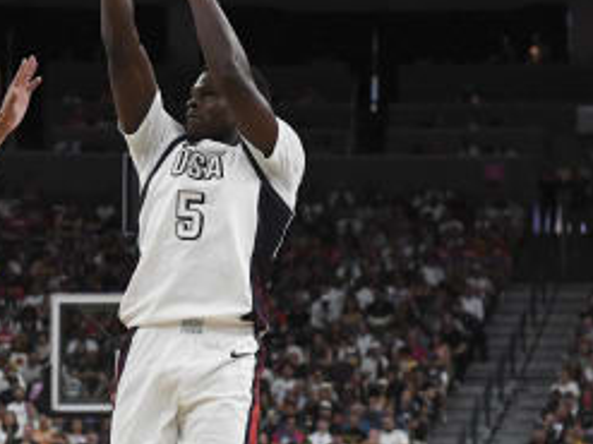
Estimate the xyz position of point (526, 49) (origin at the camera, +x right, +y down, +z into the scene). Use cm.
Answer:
(427, -321, 3875)

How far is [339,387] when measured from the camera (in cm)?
2842

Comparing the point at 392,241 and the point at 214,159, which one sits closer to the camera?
the point at 214,159

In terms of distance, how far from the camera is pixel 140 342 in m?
7.55

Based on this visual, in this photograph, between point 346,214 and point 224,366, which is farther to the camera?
point 346,214

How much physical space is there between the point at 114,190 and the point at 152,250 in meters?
28.2

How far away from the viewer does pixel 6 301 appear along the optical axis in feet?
102

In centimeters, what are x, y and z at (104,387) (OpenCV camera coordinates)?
(-145, 125, 1562)

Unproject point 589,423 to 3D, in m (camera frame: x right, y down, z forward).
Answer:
(3.74, 2.58, 26.74)

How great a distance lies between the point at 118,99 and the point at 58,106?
29518mm

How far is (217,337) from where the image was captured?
7.51 m

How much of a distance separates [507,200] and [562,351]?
501 centimetres

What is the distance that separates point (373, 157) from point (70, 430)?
1186 cm

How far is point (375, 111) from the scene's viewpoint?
3824 cm

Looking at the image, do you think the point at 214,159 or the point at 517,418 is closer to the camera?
the point at 214,159

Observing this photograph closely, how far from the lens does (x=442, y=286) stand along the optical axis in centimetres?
3228

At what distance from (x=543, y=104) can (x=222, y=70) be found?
30.3 metres

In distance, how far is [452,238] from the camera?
3401 cm

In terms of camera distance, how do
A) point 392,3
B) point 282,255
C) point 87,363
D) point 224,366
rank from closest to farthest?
point 224,366 < point 87,363 < point 282,255 < point 392,3

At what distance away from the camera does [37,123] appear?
37.1 meters

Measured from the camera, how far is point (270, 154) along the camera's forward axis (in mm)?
7621

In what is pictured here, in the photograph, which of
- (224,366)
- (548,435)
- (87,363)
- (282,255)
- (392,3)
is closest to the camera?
(224,366)

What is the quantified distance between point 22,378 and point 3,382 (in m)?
0.27
